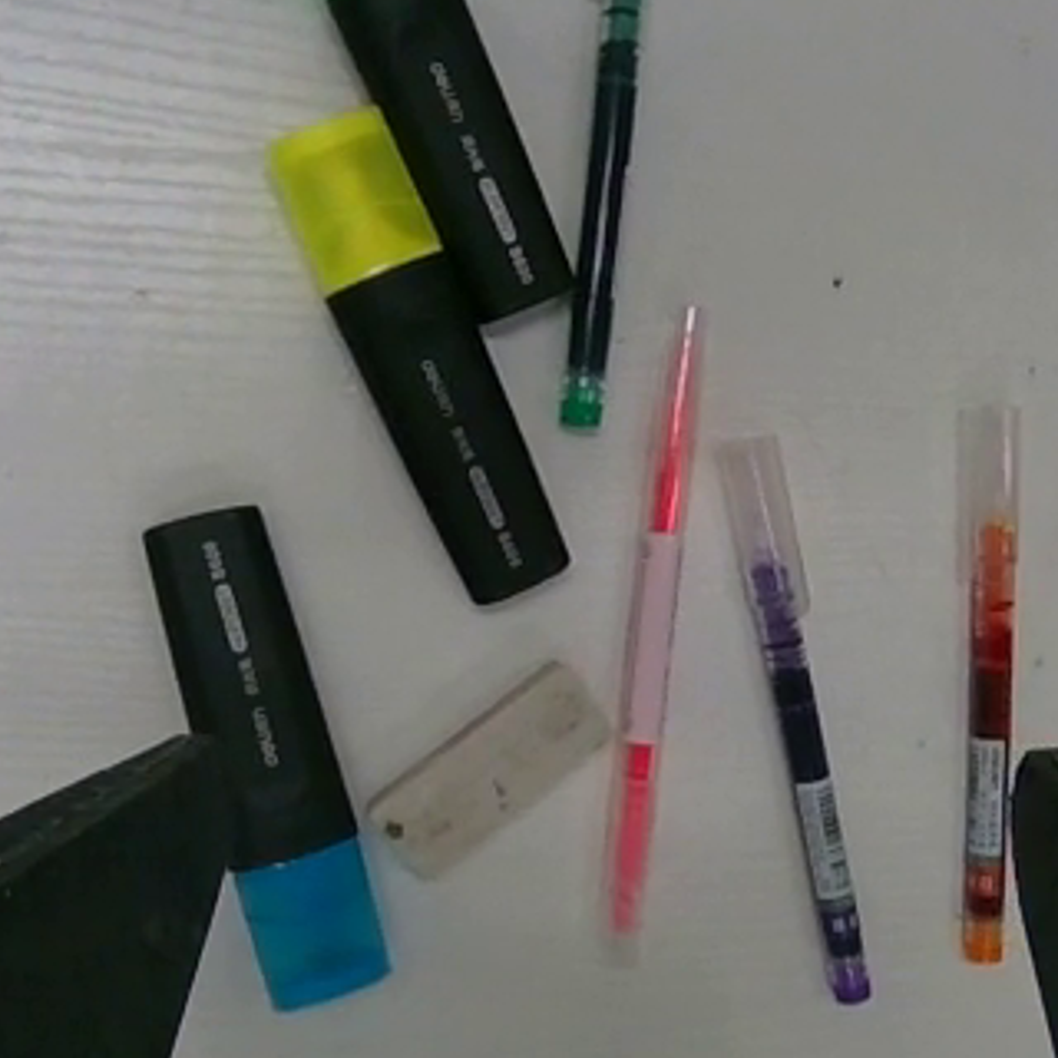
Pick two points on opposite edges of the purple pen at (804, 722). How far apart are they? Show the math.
True size ≈ 13.8 cm
Endpoints: (746, 441), (862, 998)
Size in pixels = √((862 - 746)² + (998 - 441)²) = 569 px
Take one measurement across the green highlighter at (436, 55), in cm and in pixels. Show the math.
True size ≈ 2.5 cm
Endpoints: (368, 86), (476, 37)
Size in pixels = √((476 - 368)² + (86 - 37)²) = 119 px
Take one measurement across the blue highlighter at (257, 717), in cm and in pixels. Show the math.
True size ≈ 10.3 cm
Endpoints: (201, 518), (337, 998)
Size in pixels = √((337 - 201)² + (998 - 518)²) = 499 px
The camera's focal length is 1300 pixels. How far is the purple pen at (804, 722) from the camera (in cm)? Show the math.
Distance from the camera = focal length · true size / size in pixels = 1300 · 13.8 / 569 = 31.5 cm
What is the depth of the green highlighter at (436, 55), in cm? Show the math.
Distance from the camera = focal length · true size / size in pixels = 1300 · 2.5 / 119 = 27.3 cm
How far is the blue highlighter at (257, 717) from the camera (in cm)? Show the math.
Distance from the camera = focal length · true size / size in pixels = 1300 · 10.3 / 499 = 26.8 cm
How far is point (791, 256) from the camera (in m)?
0.306
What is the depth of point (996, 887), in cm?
32.7
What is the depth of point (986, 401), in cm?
32.4
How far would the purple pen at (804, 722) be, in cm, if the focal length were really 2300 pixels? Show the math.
Distance from the camera = focal length · true size / size in pixels = 2300 · 13.8 / 569 = 55.8 cm
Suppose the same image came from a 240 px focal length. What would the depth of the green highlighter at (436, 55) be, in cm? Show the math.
Distance from the camera = focal length · true size / size in pixels = 240 · 2.5 / 119 = 5.0 cm
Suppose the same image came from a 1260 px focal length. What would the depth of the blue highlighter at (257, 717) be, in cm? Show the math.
Distance from the camera = focal length · true size / size in pixels = 1260 · 10.3 / 499 = 26.0 cm
